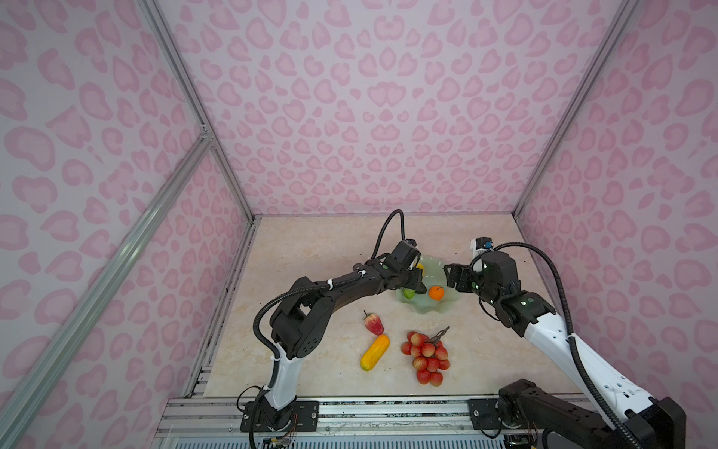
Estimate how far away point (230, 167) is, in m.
1.07
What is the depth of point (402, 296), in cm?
92.3
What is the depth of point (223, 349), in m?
0.87
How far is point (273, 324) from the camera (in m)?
0.54
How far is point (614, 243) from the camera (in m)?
0.80
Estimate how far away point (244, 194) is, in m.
1.18
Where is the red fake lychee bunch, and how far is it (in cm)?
(430, 357), 79.6 cm
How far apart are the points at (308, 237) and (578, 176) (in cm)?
99.9
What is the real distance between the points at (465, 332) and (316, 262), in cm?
58.6
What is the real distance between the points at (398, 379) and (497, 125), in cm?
89.3
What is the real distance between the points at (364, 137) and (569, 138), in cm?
69.9
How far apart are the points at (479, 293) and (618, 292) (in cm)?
44.9
